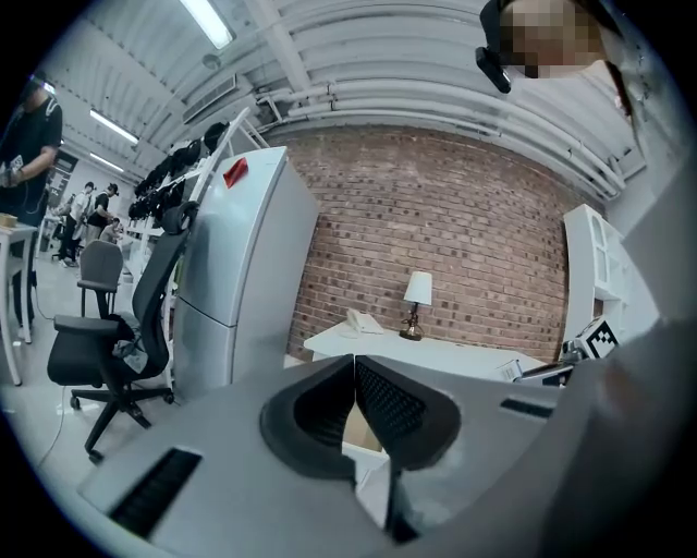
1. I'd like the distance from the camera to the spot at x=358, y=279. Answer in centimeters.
108.6 cm or so.
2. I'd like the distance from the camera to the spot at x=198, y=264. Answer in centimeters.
62.9 cm or so.
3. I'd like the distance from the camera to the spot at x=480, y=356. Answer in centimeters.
65.9 cm or so.
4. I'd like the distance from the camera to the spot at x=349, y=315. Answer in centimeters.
93.1 cm or so.
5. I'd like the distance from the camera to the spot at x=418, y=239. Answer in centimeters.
104.2 cm or so.
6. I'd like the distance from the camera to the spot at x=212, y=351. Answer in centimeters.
55.8 cm or so.
